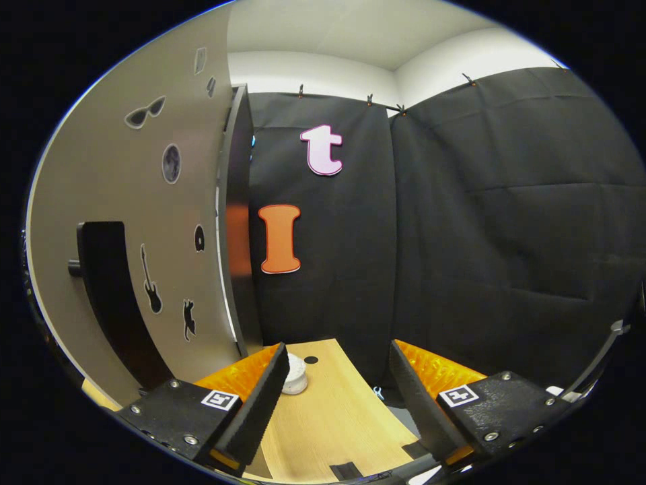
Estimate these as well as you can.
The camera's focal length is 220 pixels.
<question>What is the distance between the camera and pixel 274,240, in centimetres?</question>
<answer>About 81.9 centimetres from the camera.</answer>
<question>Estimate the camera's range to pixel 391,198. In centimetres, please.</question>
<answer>Somewhere near 93.1 centimetres.</answer>
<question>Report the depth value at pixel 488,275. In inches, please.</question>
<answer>That's 21.7 inches.</answer>
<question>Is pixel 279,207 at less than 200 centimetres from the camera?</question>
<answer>yes</answer>
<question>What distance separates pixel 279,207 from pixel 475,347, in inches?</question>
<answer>Just about 37.9 inches.</answer>
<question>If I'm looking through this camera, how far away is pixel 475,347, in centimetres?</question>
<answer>Estimated at 54.6 centimetres.</answer>
